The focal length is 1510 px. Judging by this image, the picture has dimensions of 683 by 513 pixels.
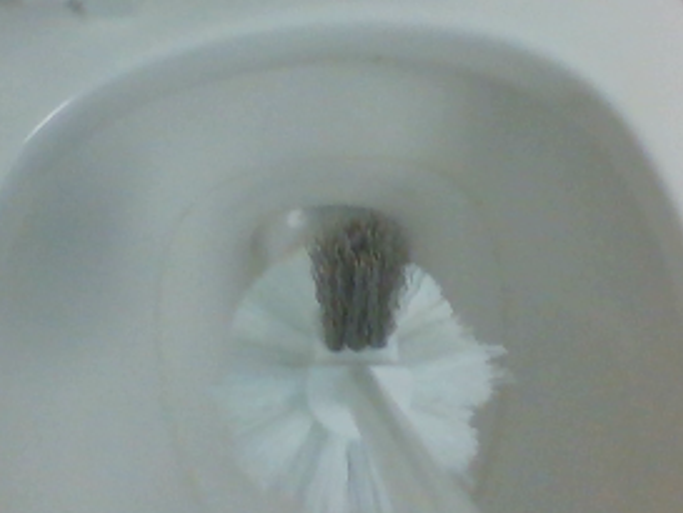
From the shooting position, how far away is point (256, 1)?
0.571 meters

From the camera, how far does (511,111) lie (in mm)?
630

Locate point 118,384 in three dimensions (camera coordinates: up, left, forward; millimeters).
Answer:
(-59, 102, 692)

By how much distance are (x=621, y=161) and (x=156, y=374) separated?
0.252 metres

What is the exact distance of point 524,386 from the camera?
0.701 meters

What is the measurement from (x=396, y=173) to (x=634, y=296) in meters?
0.177

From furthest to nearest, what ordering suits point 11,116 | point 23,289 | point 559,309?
point 559,309
point 23,289
point 11,116

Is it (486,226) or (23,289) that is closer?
(23,289)

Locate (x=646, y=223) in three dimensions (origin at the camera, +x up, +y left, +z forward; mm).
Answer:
(12, -112, 575)

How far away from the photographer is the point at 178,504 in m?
0.699

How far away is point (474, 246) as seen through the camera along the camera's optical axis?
2.417 feet

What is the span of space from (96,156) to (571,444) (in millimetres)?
237

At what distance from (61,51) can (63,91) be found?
0.015 m

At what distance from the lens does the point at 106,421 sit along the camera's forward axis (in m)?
0.681

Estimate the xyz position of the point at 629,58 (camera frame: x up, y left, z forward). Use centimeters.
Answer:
(7.3, -10.5, 56.6)

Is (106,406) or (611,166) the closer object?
(611,166)

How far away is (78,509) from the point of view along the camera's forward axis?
25.60 inches

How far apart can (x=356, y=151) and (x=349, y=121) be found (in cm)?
3.7

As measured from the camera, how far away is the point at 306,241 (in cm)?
82.7

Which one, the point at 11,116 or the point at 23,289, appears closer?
the point at 11,116

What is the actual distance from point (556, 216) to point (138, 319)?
7.81 inches

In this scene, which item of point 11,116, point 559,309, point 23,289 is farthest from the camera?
point 559,309

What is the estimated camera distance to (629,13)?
56.9 cm
